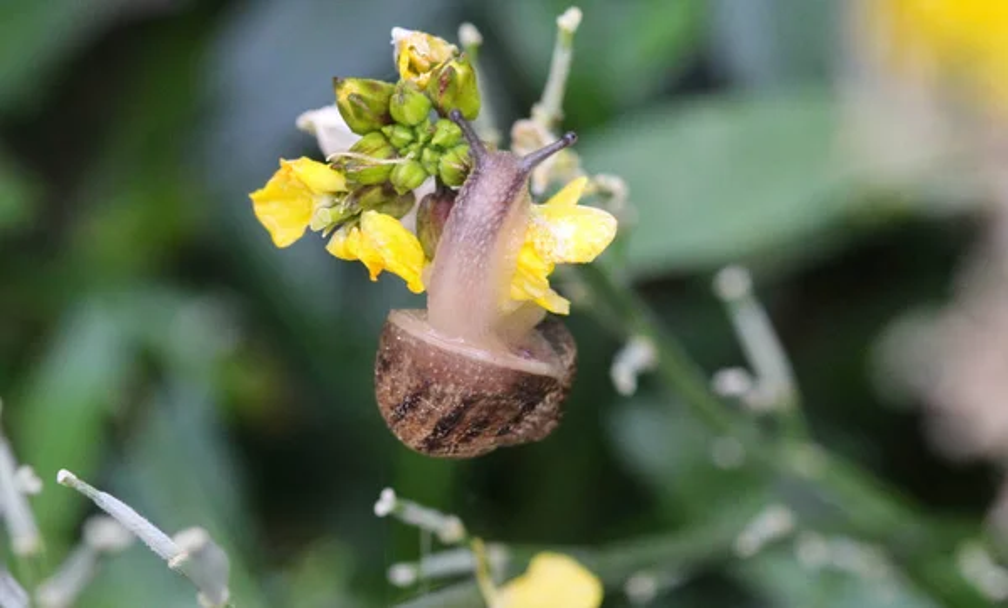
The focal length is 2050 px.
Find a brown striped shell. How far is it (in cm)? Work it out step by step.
Location: (469, 387)
Endpoints: (375, 387), (568, 388)
Size in pixels = √((568 − 375)² + (388 − 387)²) = 193 px
Physical size ≈ 2.3 cm
Depth = focal length × physical size / size in pixels = 2050 × 2.3 / 193 = 24.4 cm
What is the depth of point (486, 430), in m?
0.246
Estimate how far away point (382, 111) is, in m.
0.246
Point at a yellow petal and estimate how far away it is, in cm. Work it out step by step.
Location: (382, 249)
Endpoints: (336, 230), (422, 266)
Size in pixels = √((422 − 336)² + (266 − 230)²) = 93 px
Physical size ≈ 1.1 cm
Depth = focal length × physical size / size in pixels = 2050 × 1.1 / 93 = 24.2 cm
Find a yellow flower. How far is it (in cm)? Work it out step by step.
Location: (560, 244)
Endpoints: (521, 301), (587, 178)
Size in pixels = √((587 − 521)² + (301 − 178)²) = 140 px
Physical size ≈ 1.6 cm
Depth = focal length × physical size / size in pixels = 2050 × 1.6 / 140 = 23.4 cm
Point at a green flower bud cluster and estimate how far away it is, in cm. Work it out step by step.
Location: (402, 140)
Endpoints: (328, 230), (466, 56)
Size in pixels = √((466 − 328)² + (230 − 56)²) = 222 px
Physical size ≈ 2.6 cm
Depth = focal length × physical size / size in pixels = 2050 × 2.6 / 222 = 24.0 cm
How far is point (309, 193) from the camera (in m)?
0.248
